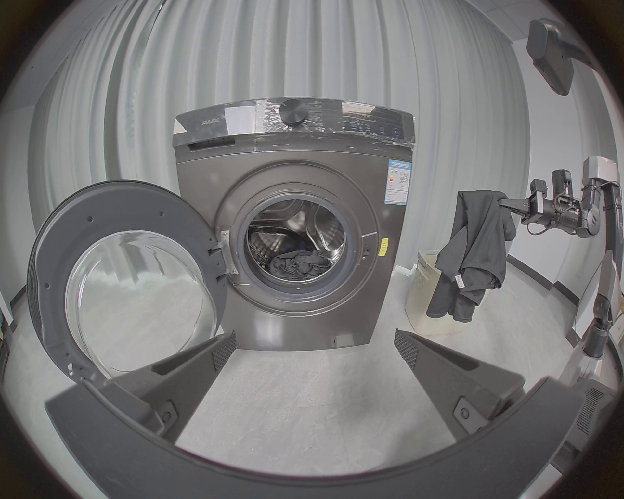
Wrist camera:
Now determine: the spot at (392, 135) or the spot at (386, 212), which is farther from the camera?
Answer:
spot at (386, 212)
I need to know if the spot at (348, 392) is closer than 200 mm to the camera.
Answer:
nope
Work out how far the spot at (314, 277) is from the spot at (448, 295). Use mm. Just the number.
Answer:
421
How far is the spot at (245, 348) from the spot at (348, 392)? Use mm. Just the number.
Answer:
433
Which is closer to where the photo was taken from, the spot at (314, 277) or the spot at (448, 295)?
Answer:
spot at (448, 295)
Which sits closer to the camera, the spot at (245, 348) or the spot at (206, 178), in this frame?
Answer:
spot at (206, 178)
